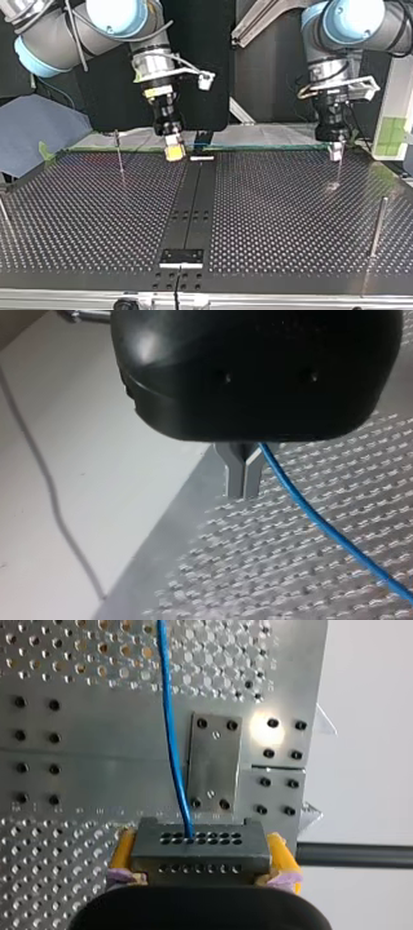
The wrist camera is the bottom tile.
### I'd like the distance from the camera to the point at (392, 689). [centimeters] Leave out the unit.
43.2

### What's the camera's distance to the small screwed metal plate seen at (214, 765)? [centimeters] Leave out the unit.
39.5

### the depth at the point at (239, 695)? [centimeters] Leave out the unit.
38.9

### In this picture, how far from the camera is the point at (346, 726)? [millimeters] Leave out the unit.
437

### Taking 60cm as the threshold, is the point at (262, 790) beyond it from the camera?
no

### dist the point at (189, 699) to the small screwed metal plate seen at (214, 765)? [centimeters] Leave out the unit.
7.0

